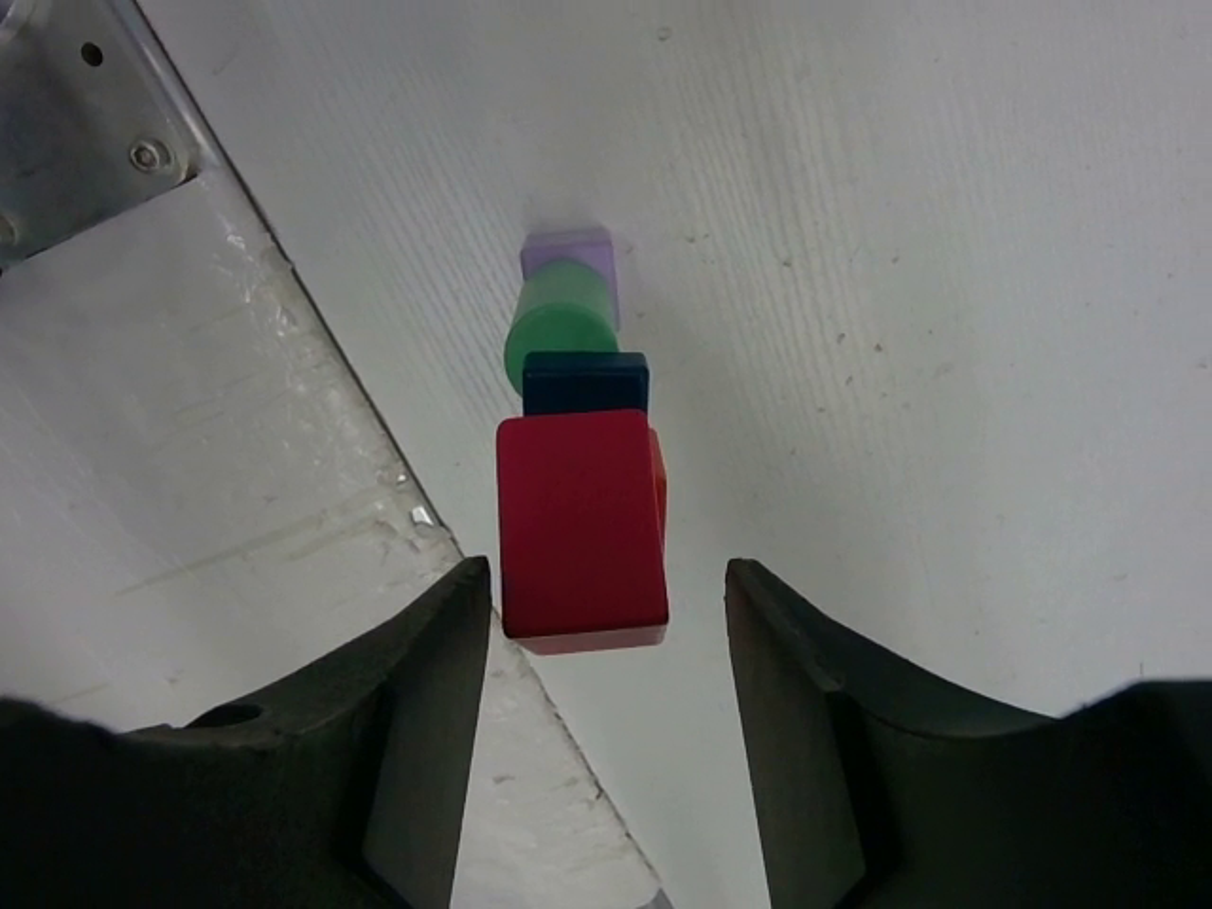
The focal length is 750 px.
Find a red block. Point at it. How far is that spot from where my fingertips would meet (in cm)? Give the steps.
Where the fingertips would meet: pixel (613, 556), depth ≈ 14.9 cm
Red block: pixel (582, 559), depth ≈ 13.4 cm
Forward = object depth − fingertip depth = 13.4 − 14.9 = -1.5 cm
Right of the fingertips ≈ -0.6 cm
Down from the fingertips ≈ -0.1 cm
Total distance = √(forward² + right² + down²) = √((-1.5)² + (-0.6)² + (-0.1)²) = 1.6 cm
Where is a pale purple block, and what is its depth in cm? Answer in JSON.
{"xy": [591, 247], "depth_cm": 23.4}
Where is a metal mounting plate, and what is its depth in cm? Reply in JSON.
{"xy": [95, 141], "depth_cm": 22.6}
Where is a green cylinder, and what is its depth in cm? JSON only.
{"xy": [565, 307], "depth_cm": 18.4}
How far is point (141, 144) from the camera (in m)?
0.223
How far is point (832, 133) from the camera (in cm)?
24.8
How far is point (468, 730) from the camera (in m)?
0.127
